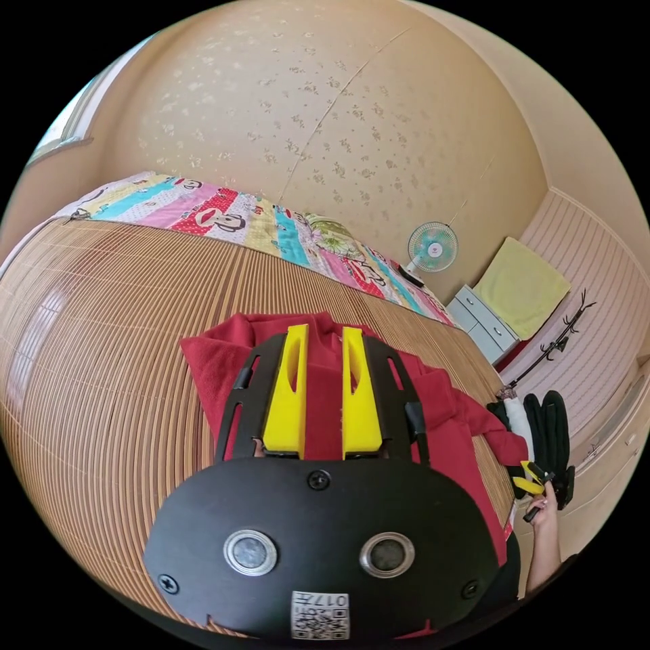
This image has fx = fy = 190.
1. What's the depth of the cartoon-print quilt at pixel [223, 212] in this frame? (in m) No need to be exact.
0.68 metres
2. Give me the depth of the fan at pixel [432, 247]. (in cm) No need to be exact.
132 centimetres
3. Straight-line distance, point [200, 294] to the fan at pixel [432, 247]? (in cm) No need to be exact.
159 centimetres
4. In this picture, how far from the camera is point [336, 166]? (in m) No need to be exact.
1.04 metres
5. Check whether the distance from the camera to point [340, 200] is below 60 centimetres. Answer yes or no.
no
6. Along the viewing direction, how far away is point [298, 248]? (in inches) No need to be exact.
31 inches
